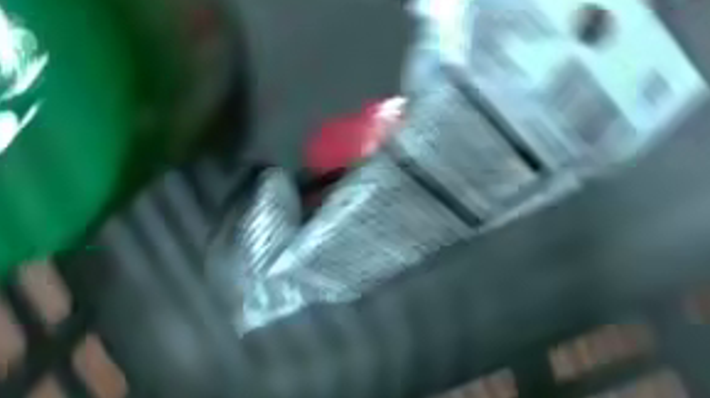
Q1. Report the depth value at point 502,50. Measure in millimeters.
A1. 186 mm

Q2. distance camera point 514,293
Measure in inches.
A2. 8.7 in

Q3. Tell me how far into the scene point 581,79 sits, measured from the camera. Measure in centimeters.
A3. 18.9 cm

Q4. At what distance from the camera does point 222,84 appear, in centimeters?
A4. 19.0 cm

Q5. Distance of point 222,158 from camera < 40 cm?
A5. yes

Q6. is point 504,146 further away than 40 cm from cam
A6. no

